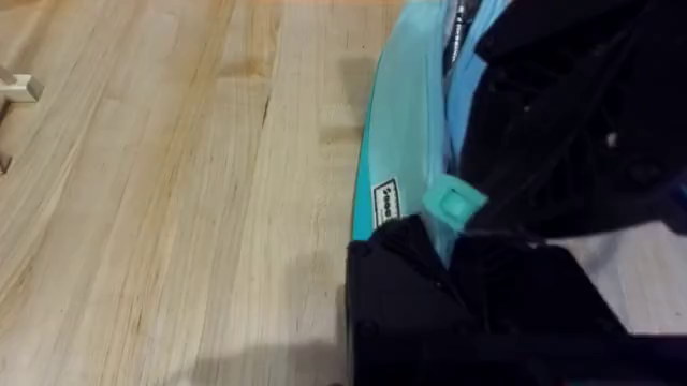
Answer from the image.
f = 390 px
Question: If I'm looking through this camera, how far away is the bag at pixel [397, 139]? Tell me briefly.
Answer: Looks like 0.206m.

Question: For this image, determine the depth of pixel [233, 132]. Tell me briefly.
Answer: Its depth is about 0.304m.

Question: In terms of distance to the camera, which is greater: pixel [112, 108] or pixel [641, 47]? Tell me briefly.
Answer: Pixel [112, 108] sits farther back.

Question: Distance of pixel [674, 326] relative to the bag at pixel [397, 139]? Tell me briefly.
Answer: About 0.207m apart.

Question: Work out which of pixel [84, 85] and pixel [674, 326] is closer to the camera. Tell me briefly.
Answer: The nearer one is pixel [674, 326].

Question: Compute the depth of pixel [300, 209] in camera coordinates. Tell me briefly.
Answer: It's about 0.275m away.

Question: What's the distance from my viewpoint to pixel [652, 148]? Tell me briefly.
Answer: Roughly 0.091m.

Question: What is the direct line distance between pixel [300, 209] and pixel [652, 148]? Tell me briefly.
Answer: Looks like 0.211m.

